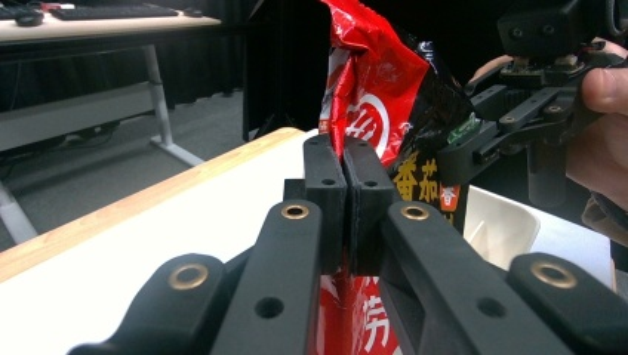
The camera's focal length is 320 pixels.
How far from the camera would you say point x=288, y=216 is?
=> 7.4 cm
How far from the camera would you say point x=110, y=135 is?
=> 196.9 cm
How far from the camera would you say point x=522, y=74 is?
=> 21.4 cm
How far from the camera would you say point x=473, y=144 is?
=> 16.9 cm
